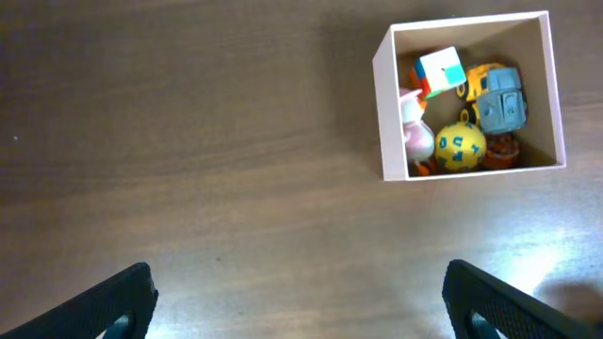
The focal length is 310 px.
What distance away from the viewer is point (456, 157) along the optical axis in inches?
15.62

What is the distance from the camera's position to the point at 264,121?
1.524 ft

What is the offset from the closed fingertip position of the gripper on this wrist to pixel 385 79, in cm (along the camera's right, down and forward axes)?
(11.0, -15.2, 30.5)

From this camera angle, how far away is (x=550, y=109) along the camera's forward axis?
36.0 cm

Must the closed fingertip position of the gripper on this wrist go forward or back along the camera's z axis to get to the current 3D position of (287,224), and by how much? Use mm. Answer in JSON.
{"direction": "forward", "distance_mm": 361}

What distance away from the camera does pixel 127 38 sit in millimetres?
476

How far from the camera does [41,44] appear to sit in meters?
0.479

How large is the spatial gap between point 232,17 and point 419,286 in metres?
0.498

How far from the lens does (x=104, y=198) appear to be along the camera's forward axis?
1.522 ft

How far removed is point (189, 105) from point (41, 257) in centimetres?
32.3

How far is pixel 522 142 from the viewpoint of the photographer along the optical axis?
0.410 metres

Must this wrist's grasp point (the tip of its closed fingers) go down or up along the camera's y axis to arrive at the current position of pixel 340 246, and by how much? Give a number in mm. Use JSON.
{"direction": "down", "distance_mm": 79}

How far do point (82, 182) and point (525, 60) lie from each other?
0.649m

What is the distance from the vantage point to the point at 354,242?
1.486ft

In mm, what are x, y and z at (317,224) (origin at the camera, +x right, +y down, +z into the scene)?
(23, 81, 455)

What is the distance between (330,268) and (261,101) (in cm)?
27.2

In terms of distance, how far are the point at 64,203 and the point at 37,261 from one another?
0.313 ft

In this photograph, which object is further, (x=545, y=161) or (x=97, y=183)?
(x=97, y=183)

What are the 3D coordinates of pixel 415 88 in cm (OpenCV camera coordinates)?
(16.5, -11.8, 44.4)

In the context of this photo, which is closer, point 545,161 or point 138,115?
point 545,161

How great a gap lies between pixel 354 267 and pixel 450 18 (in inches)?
16.04

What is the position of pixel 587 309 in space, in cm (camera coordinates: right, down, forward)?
(41.4, 20.3, 44.1)

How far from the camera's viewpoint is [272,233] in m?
0.456

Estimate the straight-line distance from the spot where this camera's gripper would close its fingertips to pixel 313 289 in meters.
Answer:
0.383

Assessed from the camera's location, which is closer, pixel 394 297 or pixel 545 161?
pixel 545 161
